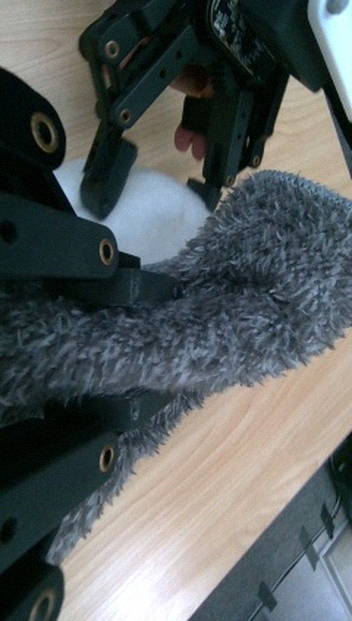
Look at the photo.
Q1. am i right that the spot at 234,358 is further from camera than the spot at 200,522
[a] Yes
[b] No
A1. [b] No

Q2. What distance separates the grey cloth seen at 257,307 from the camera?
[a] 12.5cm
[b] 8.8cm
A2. [b] 8.8cm

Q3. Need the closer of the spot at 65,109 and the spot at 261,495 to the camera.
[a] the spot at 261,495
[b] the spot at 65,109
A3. [b] the spot at 65,109

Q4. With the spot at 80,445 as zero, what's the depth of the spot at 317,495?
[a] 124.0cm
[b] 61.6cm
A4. [a] 124.0cm

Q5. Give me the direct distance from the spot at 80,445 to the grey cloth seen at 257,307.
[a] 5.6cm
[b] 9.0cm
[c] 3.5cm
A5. [a] 5.6cm

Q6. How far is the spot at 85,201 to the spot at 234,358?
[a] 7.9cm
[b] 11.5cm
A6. [b] 11.5cm

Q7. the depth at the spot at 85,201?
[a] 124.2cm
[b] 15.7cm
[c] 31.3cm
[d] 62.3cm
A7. [b] 15.7cm

